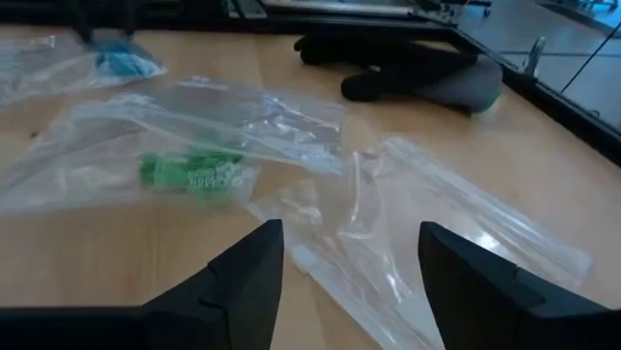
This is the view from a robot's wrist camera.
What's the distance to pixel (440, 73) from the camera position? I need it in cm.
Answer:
35.5cm
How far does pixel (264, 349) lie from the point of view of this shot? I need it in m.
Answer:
0.084m
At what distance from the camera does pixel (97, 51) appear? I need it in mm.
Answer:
368mm
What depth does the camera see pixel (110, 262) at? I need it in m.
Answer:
0.185m
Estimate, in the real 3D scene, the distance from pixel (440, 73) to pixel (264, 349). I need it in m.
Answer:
0.337m
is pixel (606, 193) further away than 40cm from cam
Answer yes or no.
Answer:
no
